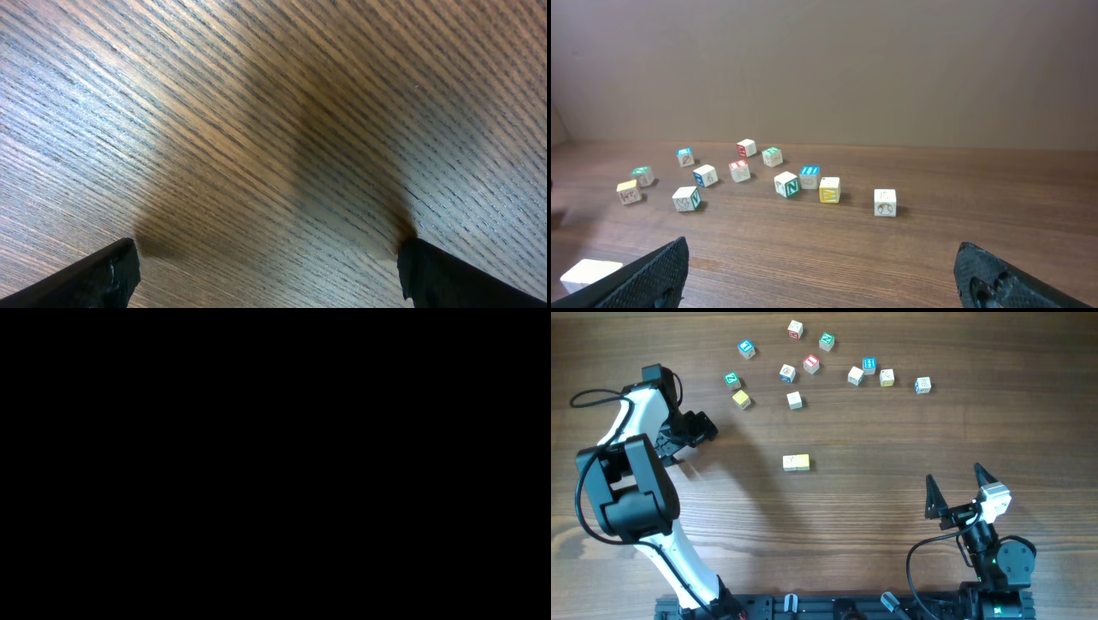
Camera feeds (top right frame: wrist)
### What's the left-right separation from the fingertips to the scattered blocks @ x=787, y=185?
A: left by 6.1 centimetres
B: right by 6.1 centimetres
A

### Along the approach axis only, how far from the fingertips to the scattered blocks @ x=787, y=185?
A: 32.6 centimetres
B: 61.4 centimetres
A

